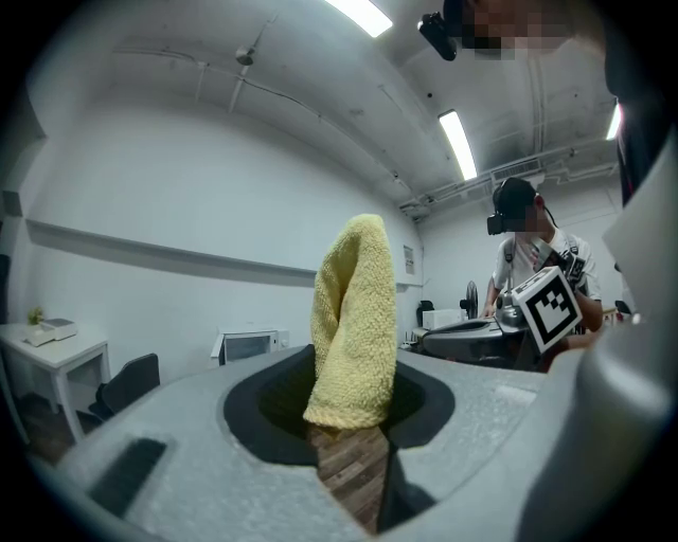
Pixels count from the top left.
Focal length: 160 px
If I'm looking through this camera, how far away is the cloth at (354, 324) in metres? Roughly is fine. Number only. 0.08
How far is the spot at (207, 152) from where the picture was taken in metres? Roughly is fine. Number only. 0.96
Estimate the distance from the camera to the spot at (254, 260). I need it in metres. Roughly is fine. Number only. 1.18
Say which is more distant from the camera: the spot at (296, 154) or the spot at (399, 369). spot at (296, 154)
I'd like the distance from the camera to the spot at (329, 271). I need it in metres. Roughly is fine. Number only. 0.10
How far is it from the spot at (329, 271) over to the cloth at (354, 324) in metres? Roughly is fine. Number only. 0.04
